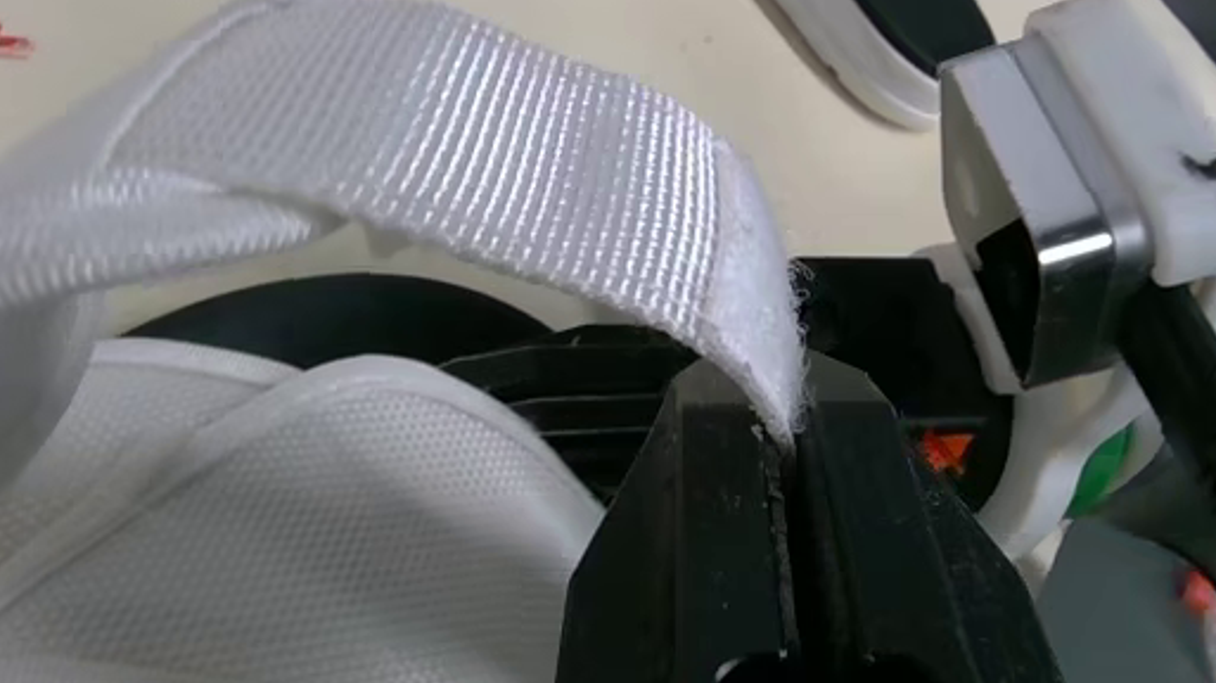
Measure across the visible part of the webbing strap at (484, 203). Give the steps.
True span ≈ 6.0 cm
Edge pixels: (24, 144), (776, 241)
Span in pixels = √((776 − 24)² + (241 − 144)²) = 758 px
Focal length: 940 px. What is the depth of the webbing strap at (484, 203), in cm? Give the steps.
Distance = focal length × true span ÷ span in pixels = 940 × 6.0 ÷ 758 = 7.4 cm
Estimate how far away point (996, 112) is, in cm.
12.8
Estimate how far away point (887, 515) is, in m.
0.066
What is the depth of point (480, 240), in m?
0.066
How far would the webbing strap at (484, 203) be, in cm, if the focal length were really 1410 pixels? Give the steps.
Distance = focal length × true span ÷ span in pixels = 1410 × 6.0 ÷ 758 = 11.2 cm
